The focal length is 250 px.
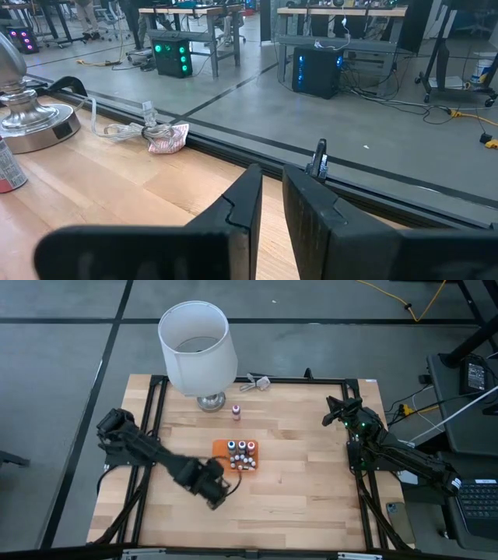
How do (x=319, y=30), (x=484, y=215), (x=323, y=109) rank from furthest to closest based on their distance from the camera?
(x=319, y=30) → (x=323, y=109) → (x=484, y=215)

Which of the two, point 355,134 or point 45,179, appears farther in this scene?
point 355,134

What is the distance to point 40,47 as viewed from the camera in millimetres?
4321

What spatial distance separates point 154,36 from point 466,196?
127.64 inches

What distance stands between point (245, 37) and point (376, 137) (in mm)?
3298

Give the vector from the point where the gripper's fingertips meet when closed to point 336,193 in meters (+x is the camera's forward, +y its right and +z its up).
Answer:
(0.200, 0.097, -0.045)

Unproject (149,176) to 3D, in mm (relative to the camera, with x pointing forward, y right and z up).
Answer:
(355, -139, -49)

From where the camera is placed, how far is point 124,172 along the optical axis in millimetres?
364

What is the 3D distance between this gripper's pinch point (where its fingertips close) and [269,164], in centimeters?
24.0

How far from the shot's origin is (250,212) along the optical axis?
0.066 meters

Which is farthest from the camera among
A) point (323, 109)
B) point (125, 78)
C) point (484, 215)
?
point (125, 78)

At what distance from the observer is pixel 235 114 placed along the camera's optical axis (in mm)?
2170

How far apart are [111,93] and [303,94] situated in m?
2.004

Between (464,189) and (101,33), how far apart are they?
520.8 cm

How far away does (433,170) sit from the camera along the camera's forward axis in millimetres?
1471

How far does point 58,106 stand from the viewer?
1.615 feet

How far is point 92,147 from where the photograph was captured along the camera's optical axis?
42.5 cm

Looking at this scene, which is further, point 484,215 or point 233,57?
point 233,57

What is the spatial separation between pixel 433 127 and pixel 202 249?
2.336 m

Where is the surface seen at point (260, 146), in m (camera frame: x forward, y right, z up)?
(1.743, 0.078, -0.036)

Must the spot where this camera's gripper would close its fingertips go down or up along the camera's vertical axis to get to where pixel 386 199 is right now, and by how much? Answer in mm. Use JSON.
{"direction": "down", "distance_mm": 49}

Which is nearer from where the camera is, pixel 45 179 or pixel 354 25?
pixel 45 179

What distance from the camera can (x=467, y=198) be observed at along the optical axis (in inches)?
50.29

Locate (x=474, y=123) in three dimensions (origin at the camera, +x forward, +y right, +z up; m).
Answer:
(1.931, 1.737, 0.133)

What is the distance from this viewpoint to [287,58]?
3088mm

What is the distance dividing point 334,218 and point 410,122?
90.24 inches

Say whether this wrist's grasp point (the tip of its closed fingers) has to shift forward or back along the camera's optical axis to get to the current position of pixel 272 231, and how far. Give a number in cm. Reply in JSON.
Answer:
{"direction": "forward", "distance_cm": 16.2}
